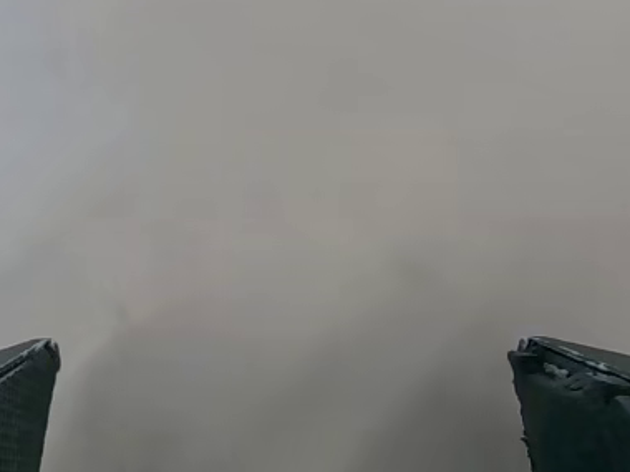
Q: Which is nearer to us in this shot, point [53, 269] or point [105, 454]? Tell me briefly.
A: Going with point [105, 454].
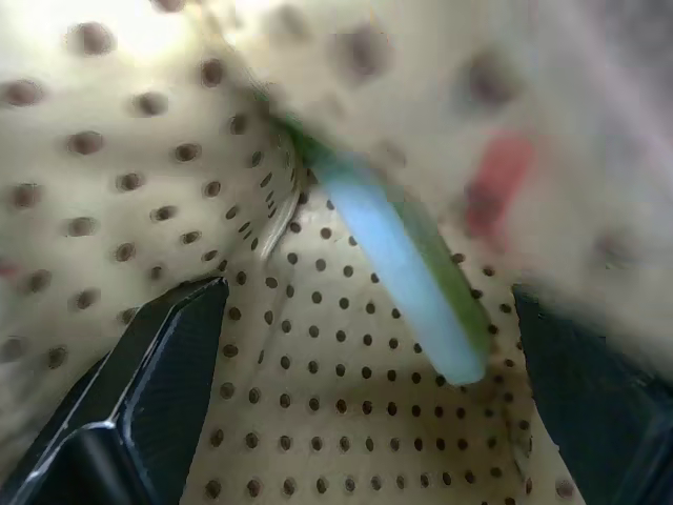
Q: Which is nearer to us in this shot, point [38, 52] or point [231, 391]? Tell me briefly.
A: Going with point [38, 52].
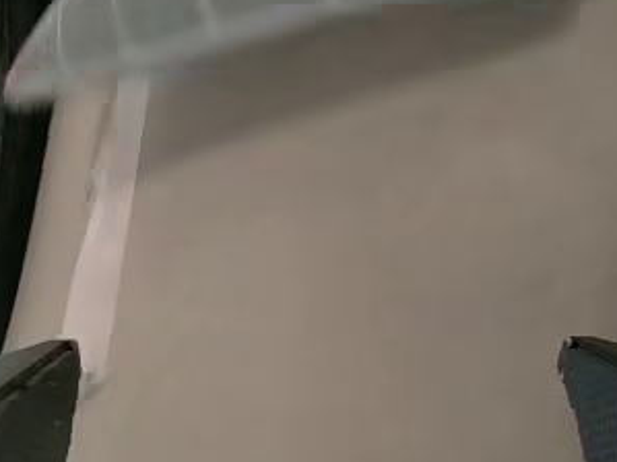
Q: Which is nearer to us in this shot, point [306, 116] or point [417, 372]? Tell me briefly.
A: Going with point [417, 372].
